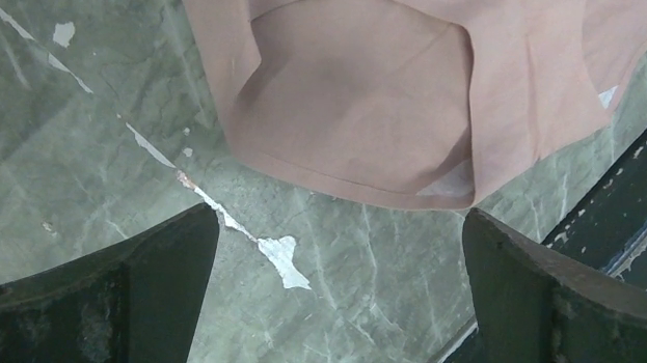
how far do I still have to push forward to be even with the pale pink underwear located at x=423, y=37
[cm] 10.2 cm.
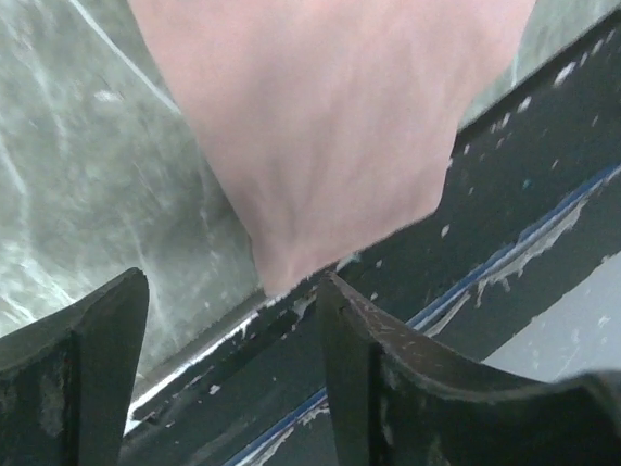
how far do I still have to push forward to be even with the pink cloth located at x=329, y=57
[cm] 5.8 cm.
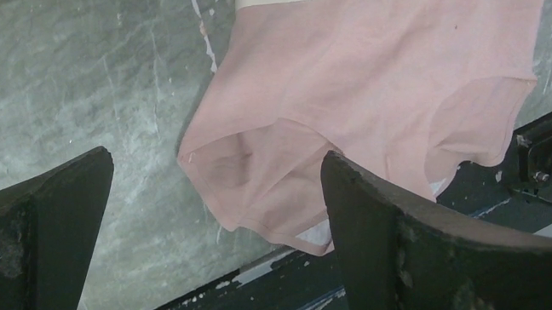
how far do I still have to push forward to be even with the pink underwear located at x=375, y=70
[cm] 12.9 cm.
